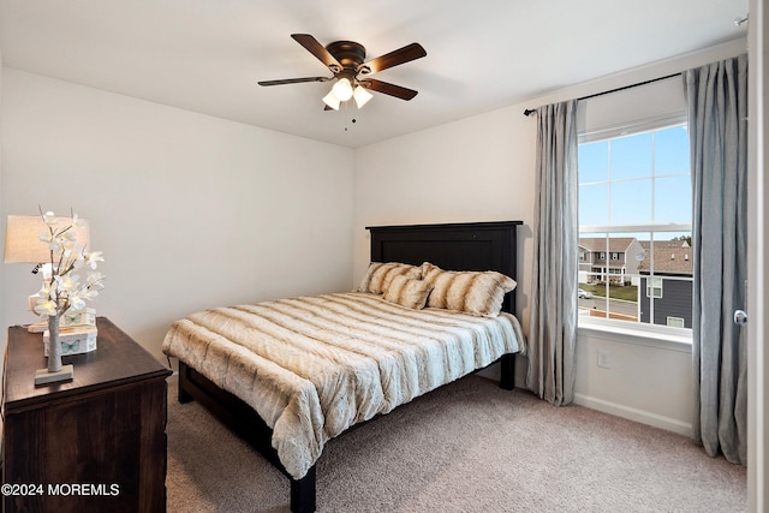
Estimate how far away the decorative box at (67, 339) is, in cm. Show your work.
Opposite edges: (43, 343), (97, 338)
True size: about 23.7 cm
Apparent size = sqrt((97 - 43)^2 + (343 - 338)^2) = 54 px
Focal length: about 360 px
Distance = focal length * true size / apparent size = 360 * 23.7 / 54 = 158.0 cm
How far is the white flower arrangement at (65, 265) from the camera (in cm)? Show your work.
Opposite edges: (74, 215), (61, 317)
True size: about 38.3 cm
Apparent size = sqrt((74 - 61)^2 + (317 - 215)^2) = 103 px
Distance = focal length * true size / apparent size = 360 * 38.3 / 103 = 133.9 cm
